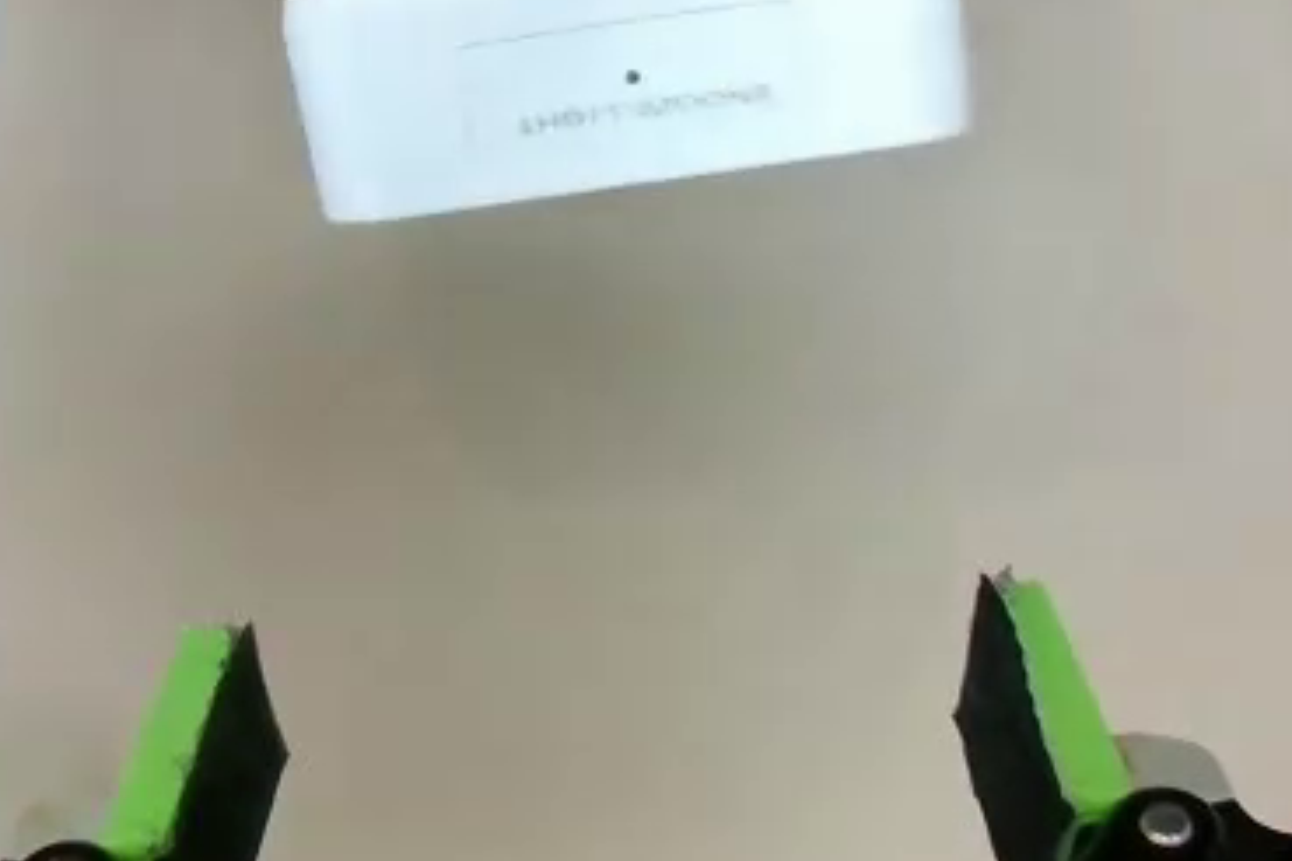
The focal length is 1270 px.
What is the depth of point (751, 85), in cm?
23.9
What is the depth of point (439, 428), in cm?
33.2
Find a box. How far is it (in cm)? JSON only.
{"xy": [624, 61], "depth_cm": 24.0}
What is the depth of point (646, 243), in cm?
31.9
